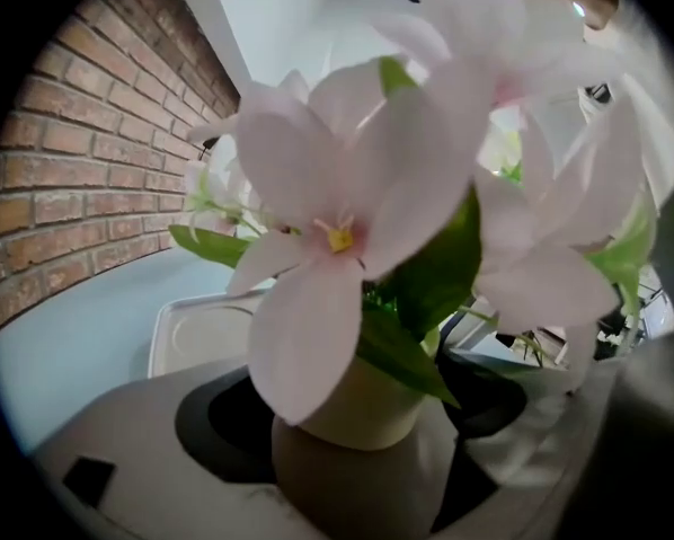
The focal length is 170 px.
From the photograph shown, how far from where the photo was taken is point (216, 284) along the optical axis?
273 mm

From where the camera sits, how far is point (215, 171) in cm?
34.3

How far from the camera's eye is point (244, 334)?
5.89 inches

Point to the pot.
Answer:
(346, 399)

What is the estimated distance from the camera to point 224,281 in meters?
0.292

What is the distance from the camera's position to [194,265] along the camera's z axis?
1.128 ft

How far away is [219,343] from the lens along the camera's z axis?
0.437ft
